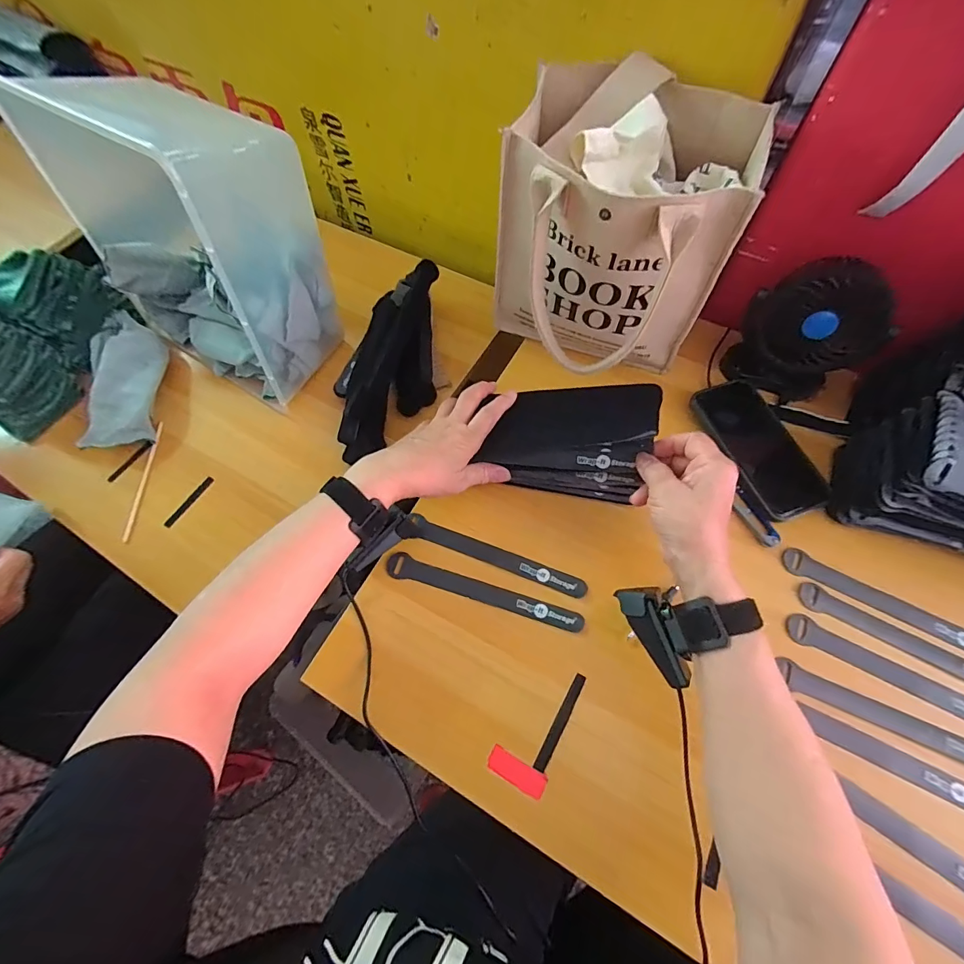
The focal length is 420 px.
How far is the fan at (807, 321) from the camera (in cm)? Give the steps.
Edges: (727, 380), (886, 279)
Real size ≈ 19.7 cm
Size in pixels = √((886 - 727)² + (380 - 279)²) = 188 px
Distance = focal length × real size / size in pixels = 420 × 19.7 / 188 = 44.0 cm
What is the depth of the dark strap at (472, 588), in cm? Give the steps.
Edges: (386, 561), (583, 627)
Real size ≈ 20.5 cm
Size in pixels = √((583 - 386)² + (627 - 561)²) = 208 px
Distance = focal length × real size / size in pixels = 420 × 20.5 / 208 = 41.4 cm
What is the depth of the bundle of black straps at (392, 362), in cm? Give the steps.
Edges: (431, 261), (348, 464)
Real size ≈ 28.3 cm
Size in pixels = √((431 - 348)² + (464 - 261)²) = 219 px
Distance = focal length × real size / size in pixels = 420 × 28.3 / 219 = 54.3 cm
